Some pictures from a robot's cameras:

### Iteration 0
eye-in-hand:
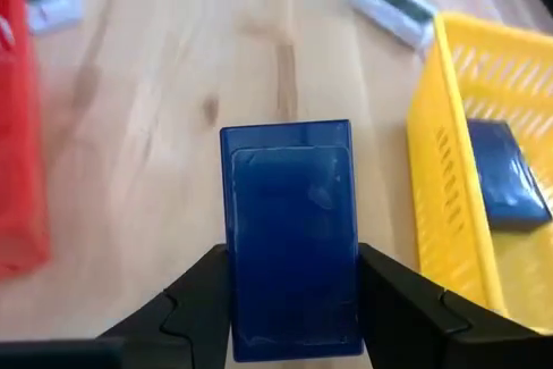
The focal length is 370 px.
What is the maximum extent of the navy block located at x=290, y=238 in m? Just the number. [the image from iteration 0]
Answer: 0.061

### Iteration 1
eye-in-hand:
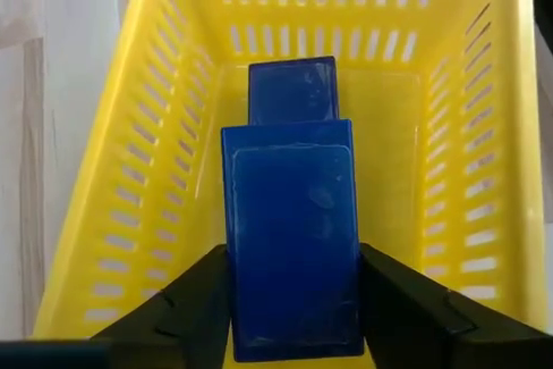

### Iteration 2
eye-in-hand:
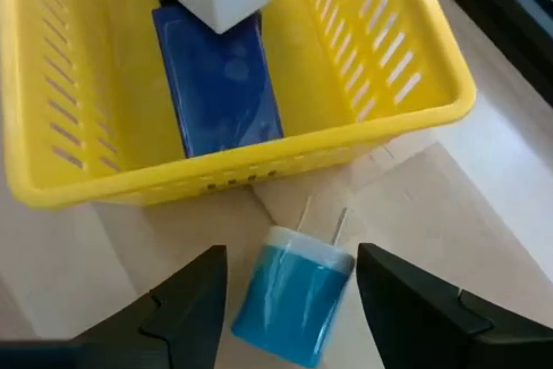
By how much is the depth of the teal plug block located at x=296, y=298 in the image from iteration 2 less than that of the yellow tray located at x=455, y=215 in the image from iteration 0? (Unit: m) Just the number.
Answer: 0.034

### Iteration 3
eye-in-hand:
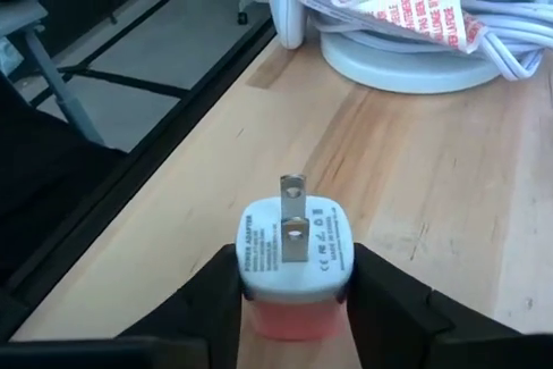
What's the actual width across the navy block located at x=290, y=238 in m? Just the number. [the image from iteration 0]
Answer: 0.032
